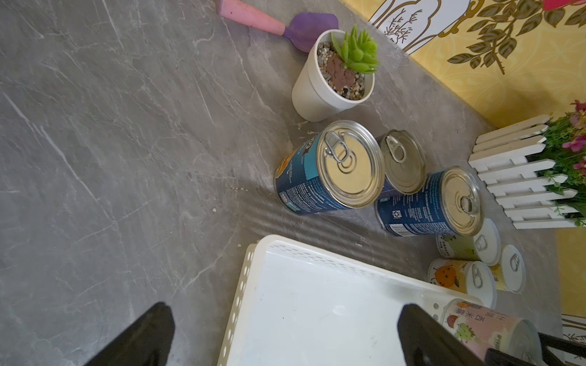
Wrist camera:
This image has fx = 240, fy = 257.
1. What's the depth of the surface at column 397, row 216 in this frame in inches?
14.1
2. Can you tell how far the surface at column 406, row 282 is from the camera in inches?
12.3
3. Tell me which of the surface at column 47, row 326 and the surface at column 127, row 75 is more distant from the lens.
surface at column 127, row 75
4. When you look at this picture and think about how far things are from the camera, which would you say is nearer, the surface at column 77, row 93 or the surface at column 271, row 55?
surface at column 77, row 93
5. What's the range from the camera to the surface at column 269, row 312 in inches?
11.3
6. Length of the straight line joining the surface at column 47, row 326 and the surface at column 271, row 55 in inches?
15.1
